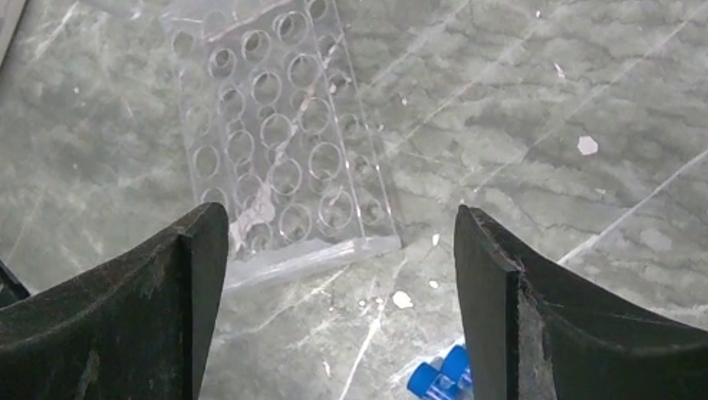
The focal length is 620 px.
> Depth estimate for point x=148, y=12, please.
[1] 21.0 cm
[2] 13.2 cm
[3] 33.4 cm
[3] 33.4 cm
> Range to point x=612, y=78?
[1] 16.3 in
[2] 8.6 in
[2] 8.6 in
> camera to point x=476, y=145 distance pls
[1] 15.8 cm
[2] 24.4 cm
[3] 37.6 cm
[2] 24.4 cm
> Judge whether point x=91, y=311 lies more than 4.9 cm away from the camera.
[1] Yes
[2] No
[1] Yes
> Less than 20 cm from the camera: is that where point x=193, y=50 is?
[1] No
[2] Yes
[1] No
